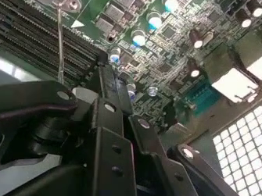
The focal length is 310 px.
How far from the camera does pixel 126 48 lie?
0.21 metres

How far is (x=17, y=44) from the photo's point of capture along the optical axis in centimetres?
20.7

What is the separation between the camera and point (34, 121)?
3.98 inches

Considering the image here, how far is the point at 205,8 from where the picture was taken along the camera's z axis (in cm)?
19.6

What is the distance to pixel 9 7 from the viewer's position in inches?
7.45

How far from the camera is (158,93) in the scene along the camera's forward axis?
0.24 metres

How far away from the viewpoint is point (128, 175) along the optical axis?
84 mm

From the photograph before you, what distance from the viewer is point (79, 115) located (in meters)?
0.11

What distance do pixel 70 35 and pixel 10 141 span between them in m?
0.12

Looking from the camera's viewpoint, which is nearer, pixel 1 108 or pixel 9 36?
pixel 1 108

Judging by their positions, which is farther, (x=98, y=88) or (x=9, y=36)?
(x=9, y=36)

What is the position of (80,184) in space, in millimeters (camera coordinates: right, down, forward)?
(-13, 23, 80)

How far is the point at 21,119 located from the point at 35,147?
17mm

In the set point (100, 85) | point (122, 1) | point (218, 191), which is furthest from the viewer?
point (122, 1)

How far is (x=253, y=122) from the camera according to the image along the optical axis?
0.19m

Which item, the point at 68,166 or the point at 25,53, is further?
the point at 25,53

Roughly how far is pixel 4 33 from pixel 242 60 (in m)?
0.15

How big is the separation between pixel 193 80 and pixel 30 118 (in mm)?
156

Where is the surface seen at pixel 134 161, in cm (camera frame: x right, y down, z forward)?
(0.1, 2.2, 10.7)

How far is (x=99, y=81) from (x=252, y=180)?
3.92 inches

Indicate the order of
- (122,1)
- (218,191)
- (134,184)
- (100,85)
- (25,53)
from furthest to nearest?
(25,53), (122,1), (100,85), (218,191), (134,184)

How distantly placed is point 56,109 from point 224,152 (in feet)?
0.43

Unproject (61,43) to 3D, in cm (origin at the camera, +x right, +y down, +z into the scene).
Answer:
(-4.7, -3.7, 20.4)
